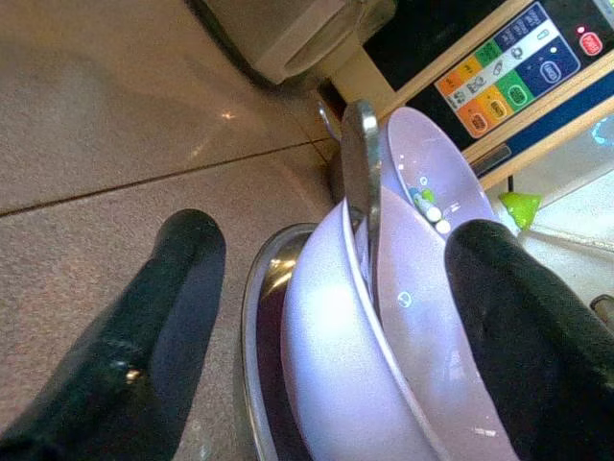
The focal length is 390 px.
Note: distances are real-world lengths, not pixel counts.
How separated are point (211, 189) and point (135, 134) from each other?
41mm

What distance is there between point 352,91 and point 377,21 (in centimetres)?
9.7

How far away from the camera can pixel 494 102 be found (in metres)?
0.351

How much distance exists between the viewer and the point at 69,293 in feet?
0.377

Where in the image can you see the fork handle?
[359,183]

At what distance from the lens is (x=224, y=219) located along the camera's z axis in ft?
0.603

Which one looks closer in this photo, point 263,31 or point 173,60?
point 173,60

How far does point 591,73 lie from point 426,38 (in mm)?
141

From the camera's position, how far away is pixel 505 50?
33.6 cm

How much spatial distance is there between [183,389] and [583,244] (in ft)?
1.939

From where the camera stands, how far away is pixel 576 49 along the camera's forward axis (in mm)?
321

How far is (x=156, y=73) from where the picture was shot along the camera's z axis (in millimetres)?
207

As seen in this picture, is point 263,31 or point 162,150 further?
point 263,31

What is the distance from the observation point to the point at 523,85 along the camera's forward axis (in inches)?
13.40

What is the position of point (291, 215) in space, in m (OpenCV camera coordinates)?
(-0.010, -0.009, 0.232)

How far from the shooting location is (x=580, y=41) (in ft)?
1.044

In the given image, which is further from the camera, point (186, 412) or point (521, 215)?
point (521, 215)

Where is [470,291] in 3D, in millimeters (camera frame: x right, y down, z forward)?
(39, 14, 91)
